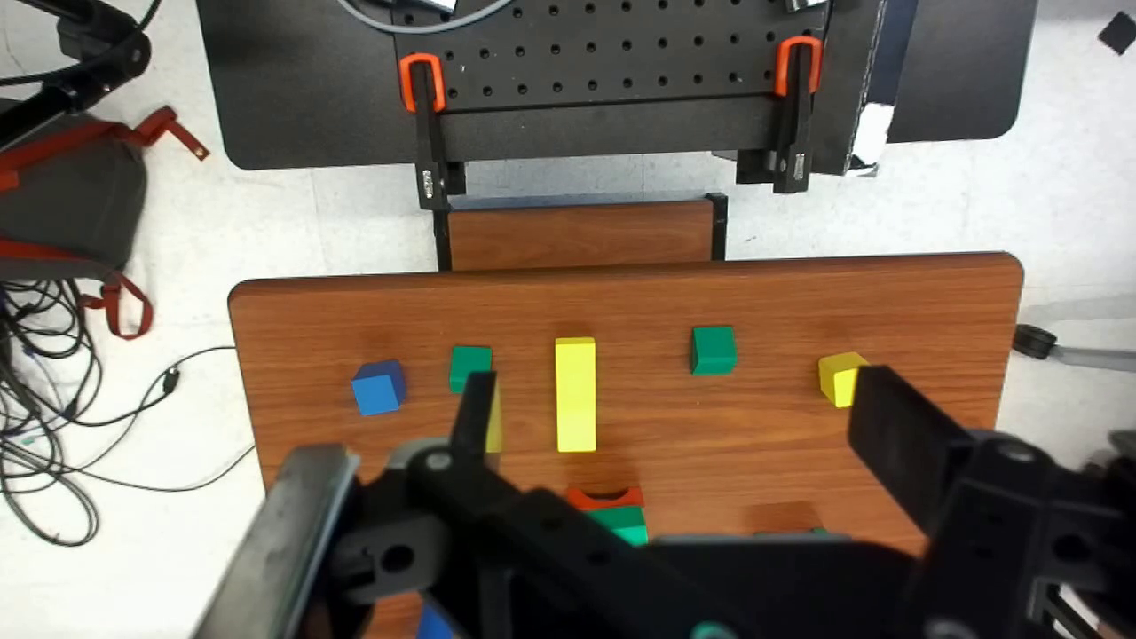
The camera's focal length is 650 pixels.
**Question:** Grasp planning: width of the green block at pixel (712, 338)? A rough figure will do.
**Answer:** 3 cm

